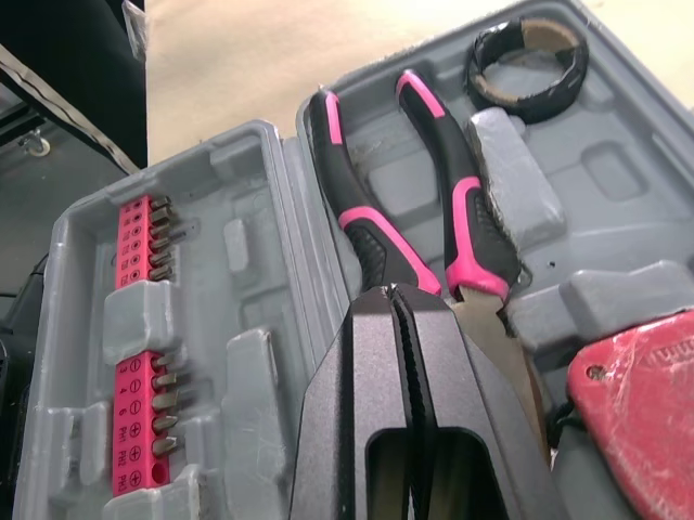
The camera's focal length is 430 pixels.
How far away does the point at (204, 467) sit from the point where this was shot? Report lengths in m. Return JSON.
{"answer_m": 0.139}
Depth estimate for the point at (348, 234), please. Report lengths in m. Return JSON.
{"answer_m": 0.149}
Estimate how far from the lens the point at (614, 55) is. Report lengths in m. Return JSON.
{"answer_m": 0.151}
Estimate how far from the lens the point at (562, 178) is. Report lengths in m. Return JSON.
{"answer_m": 0.146}
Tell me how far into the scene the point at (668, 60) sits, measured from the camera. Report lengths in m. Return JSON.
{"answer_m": 0.165}
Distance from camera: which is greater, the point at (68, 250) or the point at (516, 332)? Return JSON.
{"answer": "point at (68, 250)"}
